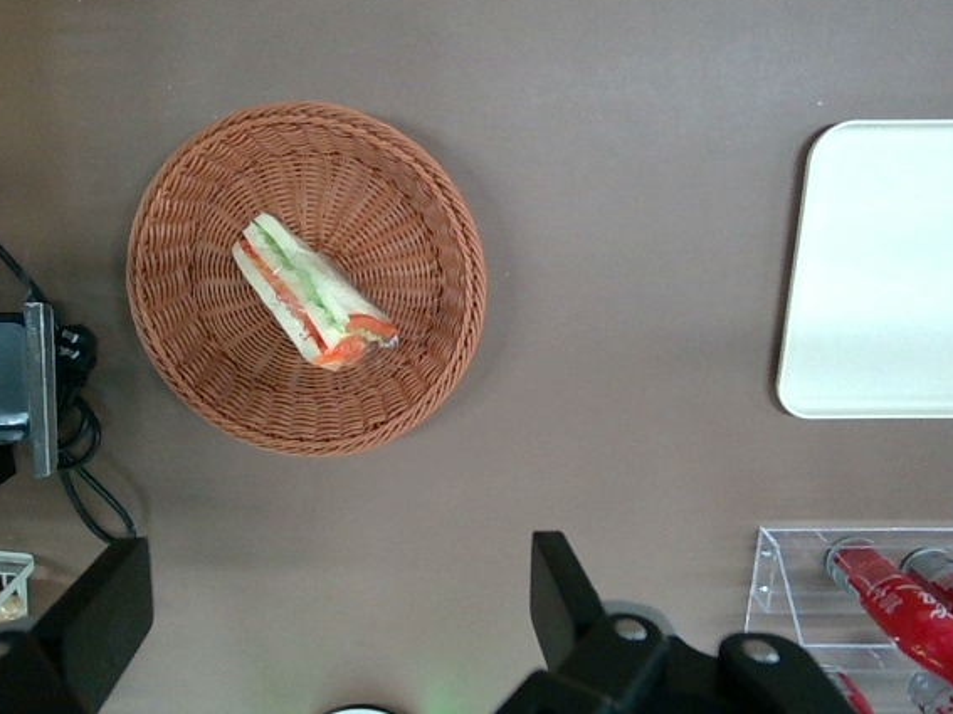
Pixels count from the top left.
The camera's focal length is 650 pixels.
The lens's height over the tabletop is 56.8 centimetres.
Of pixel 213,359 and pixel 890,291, pixel 213,359 is higher.
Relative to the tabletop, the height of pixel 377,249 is 1.8 centimetres.
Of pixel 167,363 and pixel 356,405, pixel 356,405 is lower.
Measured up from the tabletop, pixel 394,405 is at 4.1 centimetres.
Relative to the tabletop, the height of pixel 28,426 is 5.4 centimetres.
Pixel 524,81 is 0.0 centimetres above the tabletop.
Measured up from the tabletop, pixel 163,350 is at 5.3 centimetres.
